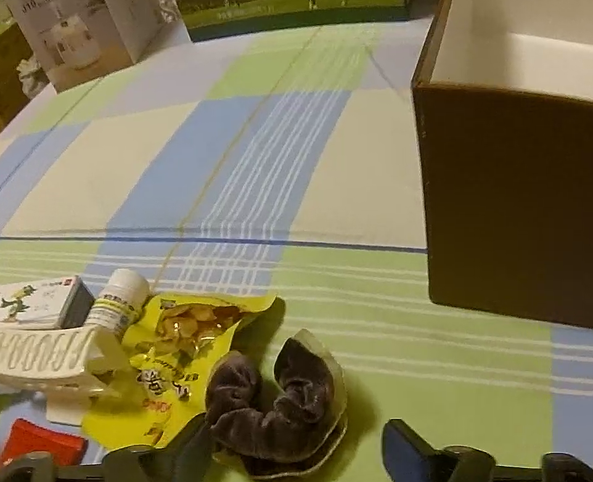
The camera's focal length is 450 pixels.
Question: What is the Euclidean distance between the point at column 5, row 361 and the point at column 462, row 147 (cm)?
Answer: Approximately 22.9 cm

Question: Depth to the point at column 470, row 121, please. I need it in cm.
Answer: Approximately 13.6 cm

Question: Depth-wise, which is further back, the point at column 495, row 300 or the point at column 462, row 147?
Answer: The point at column 495, row 300

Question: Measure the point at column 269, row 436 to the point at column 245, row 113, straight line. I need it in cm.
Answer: Approximately 29.6 cm

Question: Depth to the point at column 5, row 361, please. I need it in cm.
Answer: Approximately 19.8 cm

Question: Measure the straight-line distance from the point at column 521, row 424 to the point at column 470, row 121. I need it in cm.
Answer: Approximately 12.2 cm

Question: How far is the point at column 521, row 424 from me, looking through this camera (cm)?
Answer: Approximately 16.4 cm

